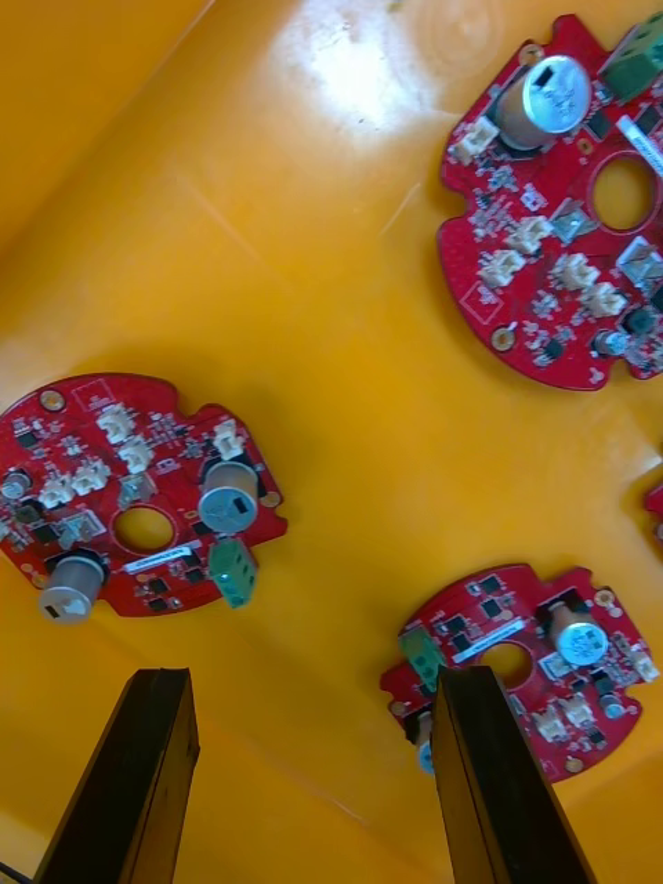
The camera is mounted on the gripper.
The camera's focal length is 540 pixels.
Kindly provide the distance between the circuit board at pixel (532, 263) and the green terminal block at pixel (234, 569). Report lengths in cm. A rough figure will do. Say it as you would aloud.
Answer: Twelve centimetres.
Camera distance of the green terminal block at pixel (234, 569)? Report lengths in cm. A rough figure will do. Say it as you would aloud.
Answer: Seventeen centimetres.
